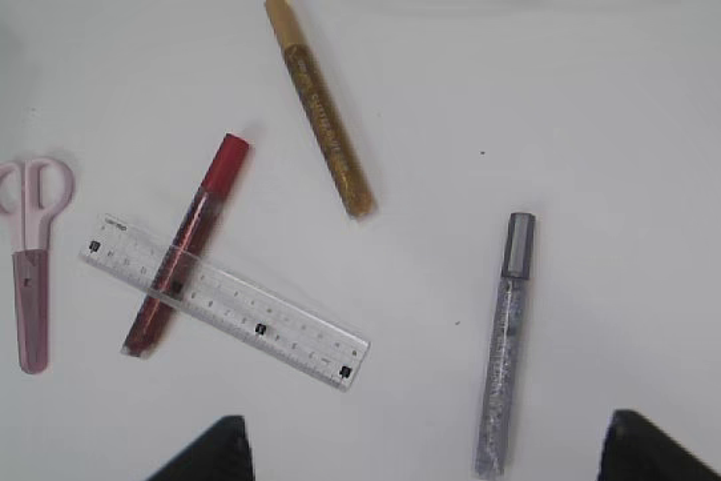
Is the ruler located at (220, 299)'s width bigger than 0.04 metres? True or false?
false

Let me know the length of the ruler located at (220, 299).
The object referred to as the ruler located at (220, 299) is roughly 0.16 metres long.

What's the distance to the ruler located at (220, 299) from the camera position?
The camera sees the ruler located at (220, 299) at a depth of 0.34 metres.

